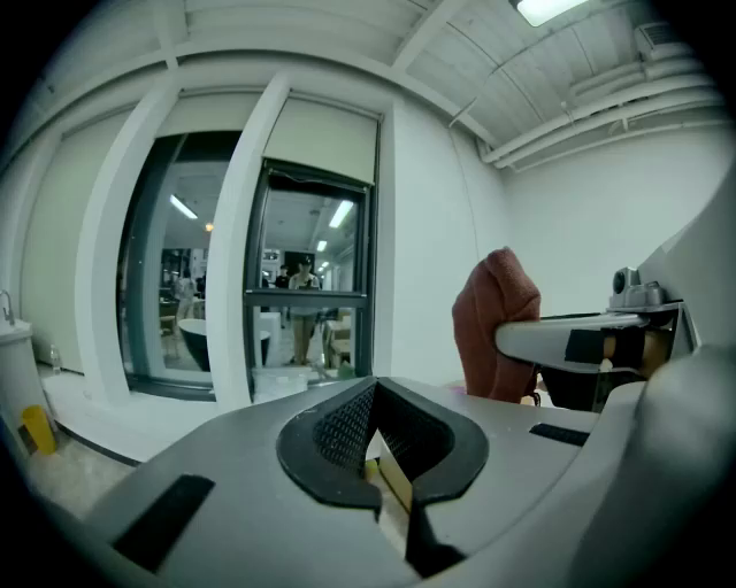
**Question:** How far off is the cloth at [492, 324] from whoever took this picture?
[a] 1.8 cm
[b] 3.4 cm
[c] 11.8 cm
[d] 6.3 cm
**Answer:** c

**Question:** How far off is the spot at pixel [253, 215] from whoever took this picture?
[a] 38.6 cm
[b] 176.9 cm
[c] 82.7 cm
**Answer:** c

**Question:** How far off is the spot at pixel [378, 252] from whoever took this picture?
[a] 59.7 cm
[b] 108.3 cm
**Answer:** b

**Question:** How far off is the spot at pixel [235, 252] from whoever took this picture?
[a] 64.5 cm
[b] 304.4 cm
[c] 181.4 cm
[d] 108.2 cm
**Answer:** a

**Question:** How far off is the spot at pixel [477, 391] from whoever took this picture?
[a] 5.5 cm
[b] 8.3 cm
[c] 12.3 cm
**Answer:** c

